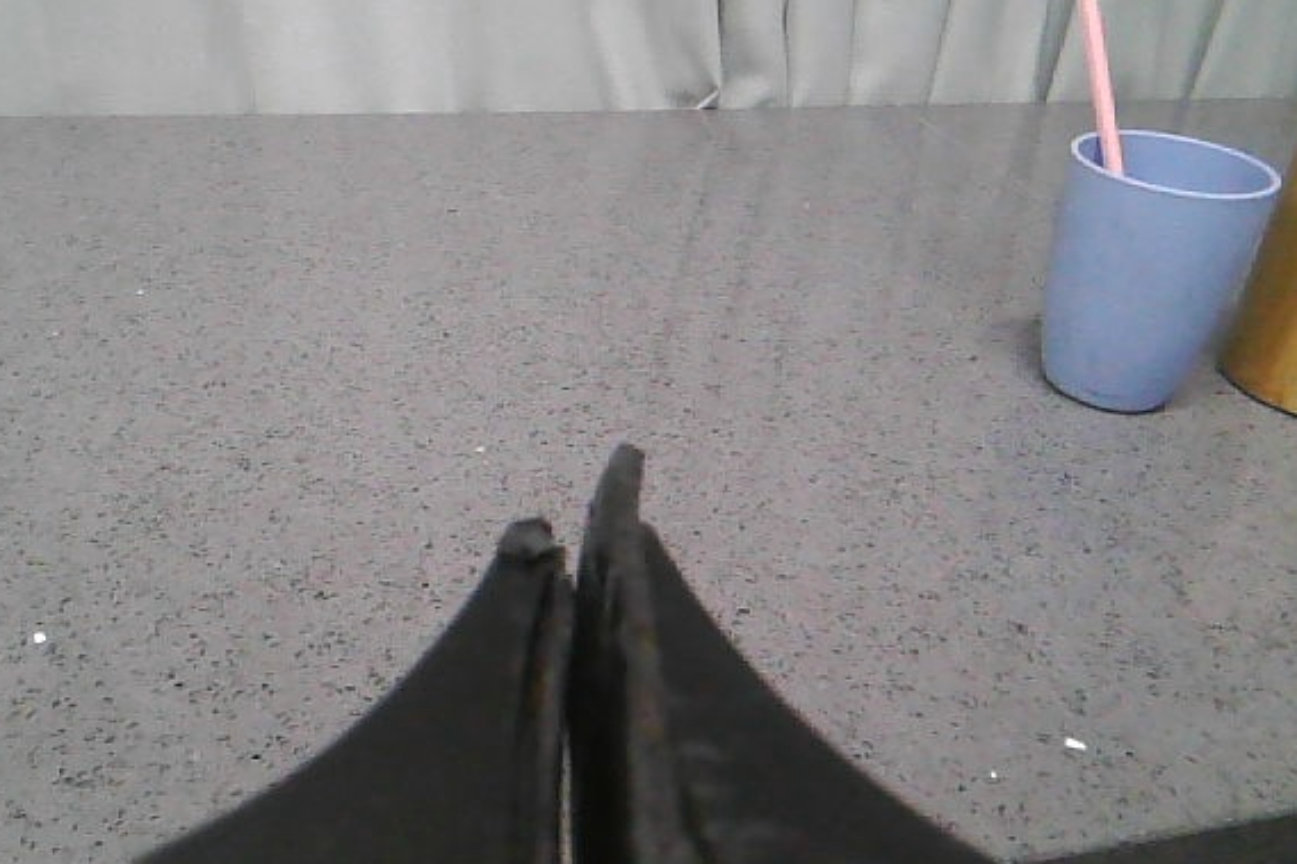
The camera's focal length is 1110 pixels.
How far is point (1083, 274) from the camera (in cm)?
46.5
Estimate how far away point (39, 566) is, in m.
0.37
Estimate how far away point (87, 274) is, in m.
0.56
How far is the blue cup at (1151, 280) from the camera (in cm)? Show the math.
Actual span ≈ 11.9 cm
Edges: (1125, 411), (1181, 138)
Span in the image = sqrt((1181 - 1125)^2 + (411 - 138)^2) = 279 px
Depth = focal length * actual span / span in the image = 1110 * 11.9 / 279 = 47.3 cm
